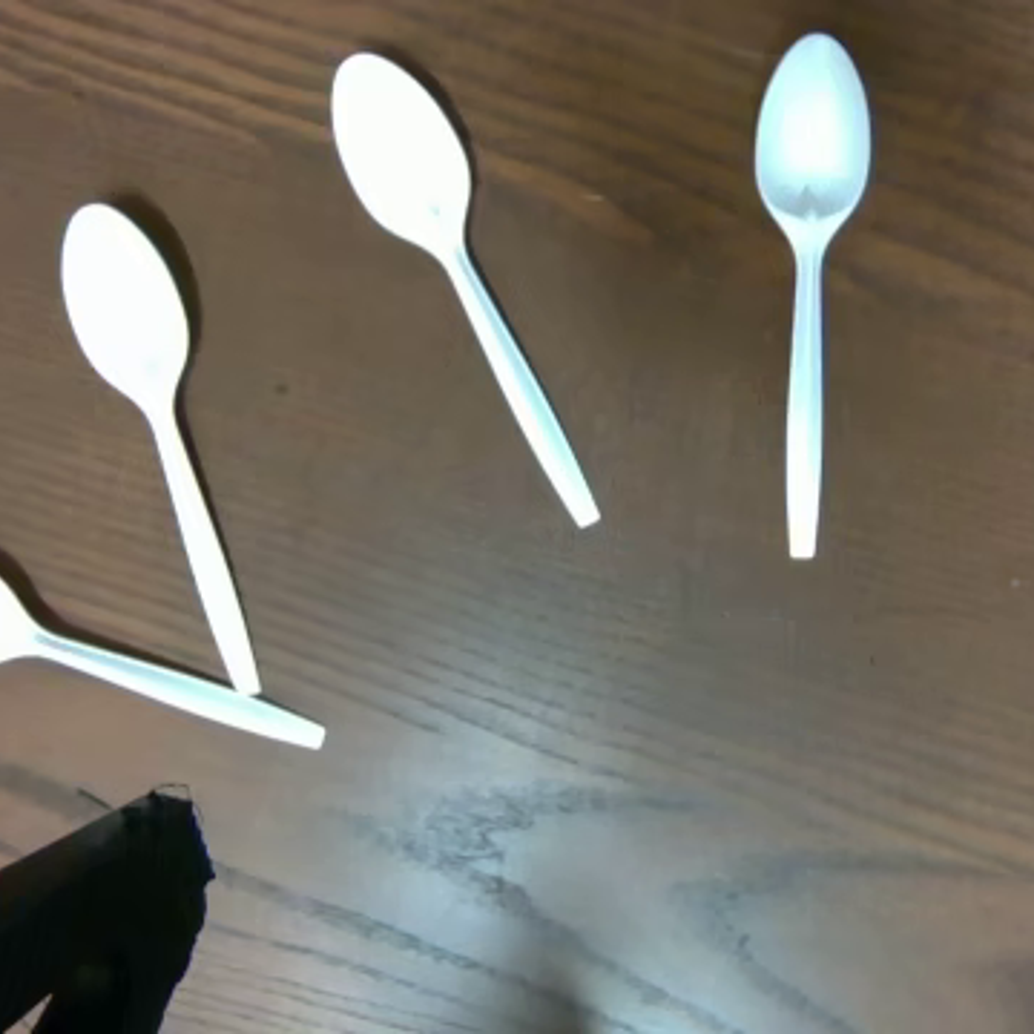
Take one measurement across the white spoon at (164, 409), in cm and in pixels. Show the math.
Real size ≈ 13.5 cm
Endpoints: (83, 206), (237, 590)
Size in pixels = √((237 - 83)² + (590 - 206)²) = 414 px
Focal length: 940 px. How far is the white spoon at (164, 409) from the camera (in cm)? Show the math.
Distance from the camera = focal length · real size / size in pixels = 940 · 13.5 / 414 = 30.7 cm
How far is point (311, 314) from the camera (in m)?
0.315
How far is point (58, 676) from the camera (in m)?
0.320
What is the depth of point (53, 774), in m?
0.322
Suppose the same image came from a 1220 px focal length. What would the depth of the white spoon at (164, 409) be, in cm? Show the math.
Distance from the camera = focal length · real size / size in pixels = 1220 · 13.5 / 414 = 39.8 cm
